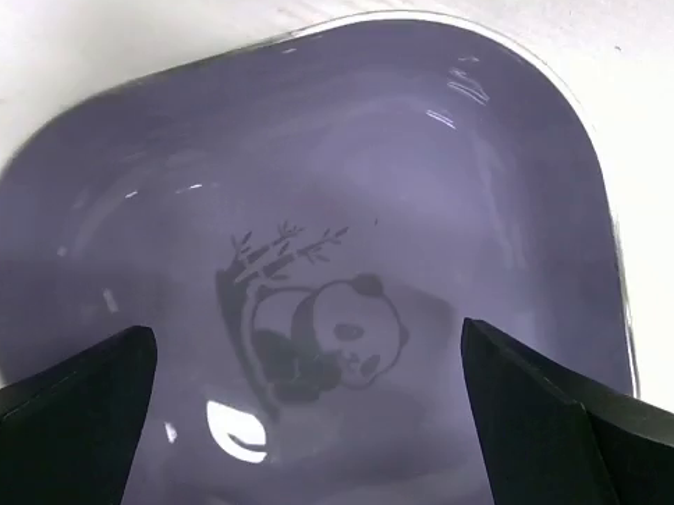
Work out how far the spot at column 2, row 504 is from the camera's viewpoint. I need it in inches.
Close to 3.1 inches.
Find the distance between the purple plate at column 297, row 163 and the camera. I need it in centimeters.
Roughly 15.9 centimeters.
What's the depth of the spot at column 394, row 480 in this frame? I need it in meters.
Roughly 0.183 meters from the viewpoint.
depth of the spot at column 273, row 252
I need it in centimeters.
16.6 centimeters.
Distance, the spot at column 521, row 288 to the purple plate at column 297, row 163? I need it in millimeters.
About 77 millimeters, straight-line.
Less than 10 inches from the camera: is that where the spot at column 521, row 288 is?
Yes
